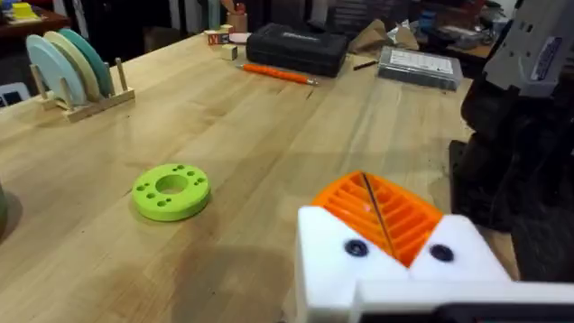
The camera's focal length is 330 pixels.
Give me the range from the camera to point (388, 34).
The scene depth at point (388, 34) is 114.7 cm.
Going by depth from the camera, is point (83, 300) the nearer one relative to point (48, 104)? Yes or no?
Yes.
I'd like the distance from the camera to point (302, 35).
In camera coordinates, point (302, 35) has a depth of 83.8 cm.
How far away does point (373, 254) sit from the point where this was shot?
The range from the camera to point (373, 254) is 11.0 cm.
